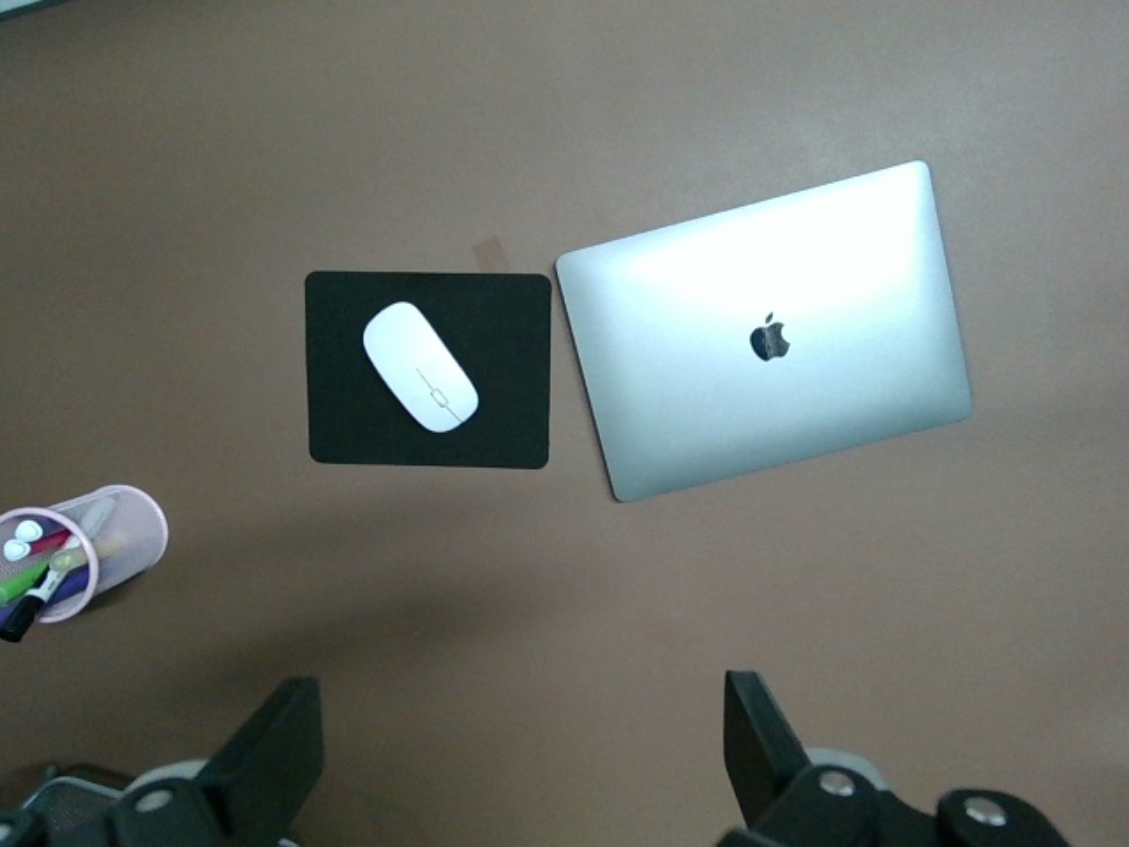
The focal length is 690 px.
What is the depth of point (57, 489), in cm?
60.0
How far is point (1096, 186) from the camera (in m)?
0.53
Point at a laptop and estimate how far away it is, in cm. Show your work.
Location: (759, 336)
Edge pixels: (585, 379), (949, 287)
Apparent size = sqrt((949 - 585)^2 + (379 - 287)^2) = 375 px
Actual size ≈ 30.1 cm
Depth = focal length * actual size / apparent size = 690 * 30.1 / 375 = 55.4 cm
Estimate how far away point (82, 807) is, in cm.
60.0
